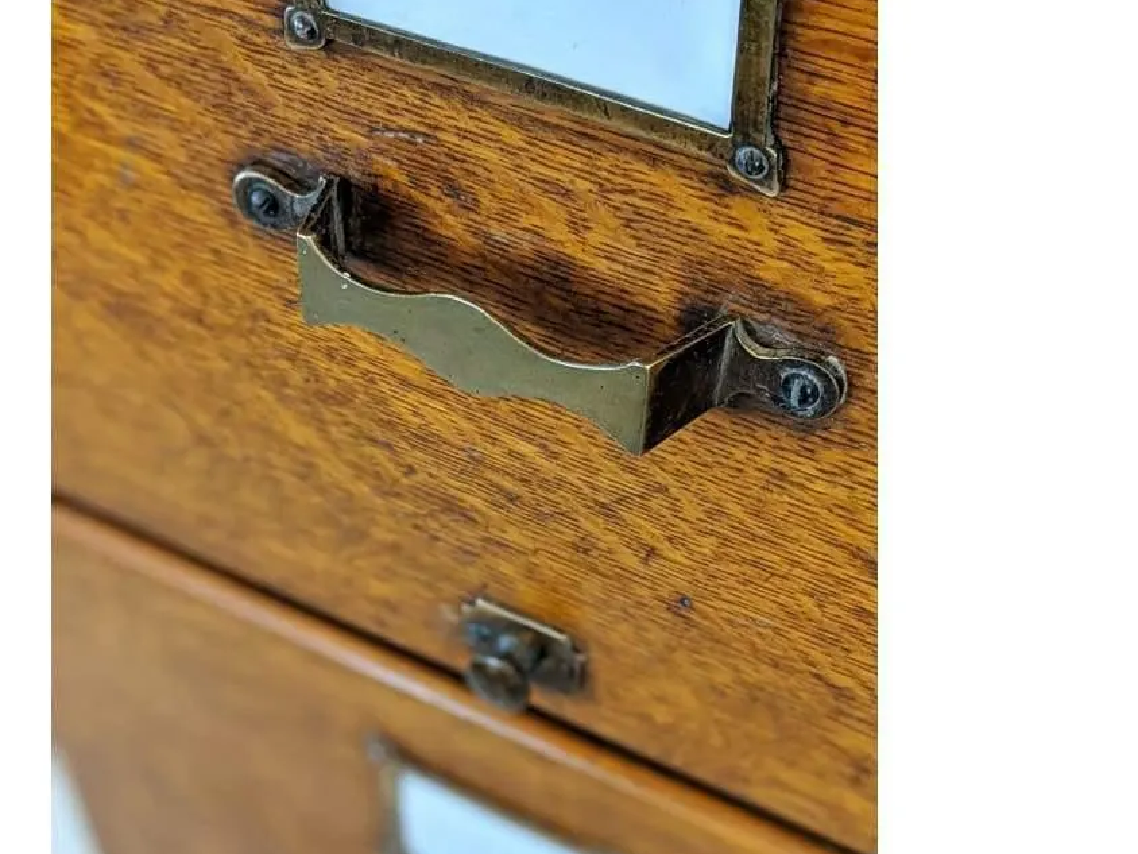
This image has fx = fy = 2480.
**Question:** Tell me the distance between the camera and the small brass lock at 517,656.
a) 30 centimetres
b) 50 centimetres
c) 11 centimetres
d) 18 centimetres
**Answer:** b

